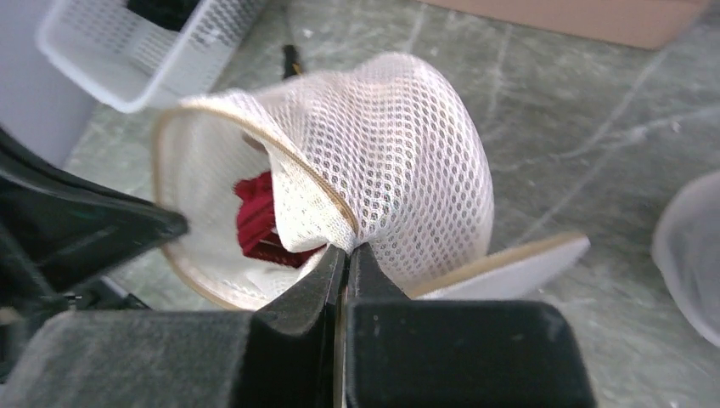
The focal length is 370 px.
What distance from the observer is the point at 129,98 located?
456 millimetres

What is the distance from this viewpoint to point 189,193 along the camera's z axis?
0.782 feet

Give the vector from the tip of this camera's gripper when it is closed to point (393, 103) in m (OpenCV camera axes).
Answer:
(0.017, -0.061, 0.008)

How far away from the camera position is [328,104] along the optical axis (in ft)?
0.489

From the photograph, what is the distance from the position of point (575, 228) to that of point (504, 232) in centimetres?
6.6

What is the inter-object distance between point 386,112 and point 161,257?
0.476 m

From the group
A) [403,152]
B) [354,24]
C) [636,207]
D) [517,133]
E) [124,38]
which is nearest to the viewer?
[403,152]

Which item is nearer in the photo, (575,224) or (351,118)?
(351,118)

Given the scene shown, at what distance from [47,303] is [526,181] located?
395 mm

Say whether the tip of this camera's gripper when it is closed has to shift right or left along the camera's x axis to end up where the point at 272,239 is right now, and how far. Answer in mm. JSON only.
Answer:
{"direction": "left", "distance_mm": 48}

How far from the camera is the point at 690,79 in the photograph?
1.160ft

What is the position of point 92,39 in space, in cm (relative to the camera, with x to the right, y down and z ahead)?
(-41.7, -24.7, 55.3)

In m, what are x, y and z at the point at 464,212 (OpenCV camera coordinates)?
(0.043, 0.005, 0.162)

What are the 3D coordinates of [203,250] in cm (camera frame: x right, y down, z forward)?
(-11.3, 3.3, 25.4)

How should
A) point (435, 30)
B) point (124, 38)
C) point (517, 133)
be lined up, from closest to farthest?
point (517, 133), point (435, 30), point (124, 38)

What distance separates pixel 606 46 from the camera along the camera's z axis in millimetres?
382

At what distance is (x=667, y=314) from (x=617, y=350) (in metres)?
0.054

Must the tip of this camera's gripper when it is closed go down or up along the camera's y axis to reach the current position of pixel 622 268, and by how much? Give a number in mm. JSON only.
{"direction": "down", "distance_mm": 43}

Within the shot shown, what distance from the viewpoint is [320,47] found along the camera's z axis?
0.493m

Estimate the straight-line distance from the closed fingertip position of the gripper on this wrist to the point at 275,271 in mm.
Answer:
98

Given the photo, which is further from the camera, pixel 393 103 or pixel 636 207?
pixel 636 207

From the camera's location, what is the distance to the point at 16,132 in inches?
21.68

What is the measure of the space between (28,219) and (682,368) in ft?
1.606

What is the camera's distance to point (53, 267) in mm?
208

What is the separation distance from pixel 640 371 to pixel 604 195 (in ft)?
0.525

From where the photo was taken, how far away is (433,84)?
16.0cm

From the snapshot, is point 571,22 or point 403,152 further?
point 571,22
